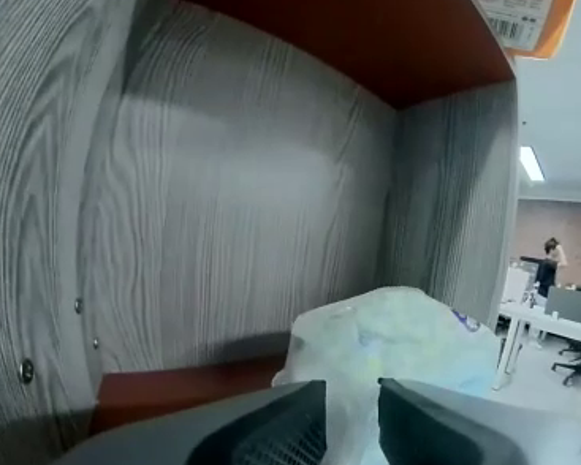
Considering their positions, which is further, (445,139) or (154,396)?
(445,139)

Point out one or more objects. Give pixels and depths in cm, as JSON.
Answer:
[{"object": "grey wood-grain shelf", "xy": [247, 200], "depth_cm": 18.0}]

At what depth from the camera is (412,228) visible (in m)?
0.210

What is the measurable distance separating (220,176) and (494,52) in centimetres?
21.7

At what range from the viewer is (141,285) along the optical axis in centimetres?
15.2

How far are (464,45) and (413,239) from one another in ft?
0.561

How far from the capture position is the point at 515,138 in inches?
5.07

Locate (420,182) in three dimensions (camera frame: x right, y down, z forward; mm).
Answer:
(122, -52, 207)

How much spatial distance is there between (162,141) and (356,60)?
0.162 meters

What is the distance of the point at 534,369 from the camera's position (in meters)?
1.644

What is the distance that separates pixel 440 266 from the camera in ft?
0.583

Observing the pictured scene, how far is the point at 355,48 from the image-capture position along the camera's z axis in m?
0.165

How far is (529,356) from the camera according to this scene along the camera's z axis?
6.398 feet

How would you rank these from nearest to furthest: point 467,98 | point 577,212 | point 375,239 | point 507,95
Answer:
point 507,95
point 467,98
point 375,239
point 577,212

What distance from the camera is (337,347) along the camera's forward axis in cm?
10.8

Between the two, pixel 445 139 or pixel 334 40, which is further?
pixel 445 139

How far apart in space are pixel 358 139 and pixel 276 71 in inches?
3.77

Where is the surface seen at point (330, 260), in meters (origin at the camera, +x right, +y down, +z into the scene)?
(0.036, 0.025, 0.217)
